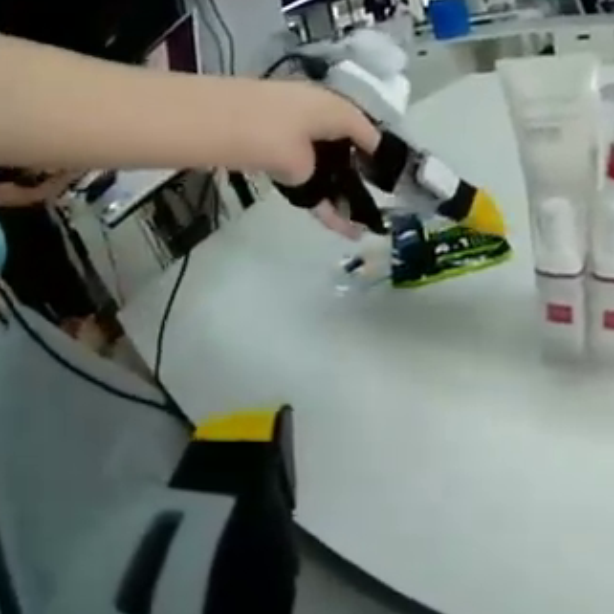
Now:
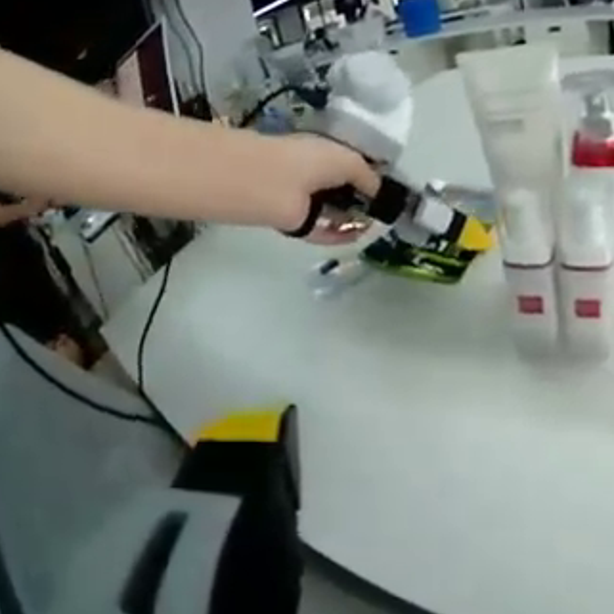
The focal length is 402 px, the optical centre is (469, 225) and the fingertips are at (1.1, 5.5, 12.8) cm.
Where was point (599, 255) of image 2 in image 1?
out of view
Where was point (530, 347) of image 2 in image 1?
[556, 355]
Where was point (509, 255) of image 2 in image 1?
[541, 263]
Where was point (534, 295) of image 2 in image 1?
[563, 304]
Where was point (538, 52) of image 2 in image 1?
[579, 61]
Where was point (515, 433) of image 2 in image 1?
[535, 439]
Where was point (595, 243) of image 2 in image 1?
out of view
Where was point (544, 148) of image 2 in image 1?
[580, 157]
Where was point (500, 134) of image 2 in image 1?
[537, 142]
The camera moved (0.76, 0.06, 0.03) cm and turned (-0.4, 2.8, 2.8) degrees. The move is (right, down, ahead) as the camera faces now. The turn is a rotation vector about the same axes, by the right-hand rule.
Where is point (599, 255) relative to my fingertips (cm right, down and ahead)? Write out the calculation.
In image 1: out of view, so can't triangulate
Depth by eye ≈ 19.7 cm
Right of the camera ≈ 6.7 cm
Down from the camera ≈ 1.5 cm
Offset = (right, down, depth) − fingertips = (6.7, 1.5, 19.7) − (1.1, 5.5, 12.8) = (5.6, -4.0, 6.9) cm
Would the fingertips close on that exact spot? no
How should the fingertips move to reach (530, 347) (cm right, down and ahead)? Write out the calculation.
In image 1: (556, 355)
Lens distortion: too large to triangulate
Depth by eye ≈ 25.4 cm
Right of the camera ≈ 4.1 cm
Down from the camera ≈ 8.0 cm
Offset = (right, down, depth) − fingertips = (4.1, 8.0, 25.4) − (1.1, 5.5, 12.8) = (3.0, 2.5, 12.6) cm
Would the fingertips close on that exact spot? no
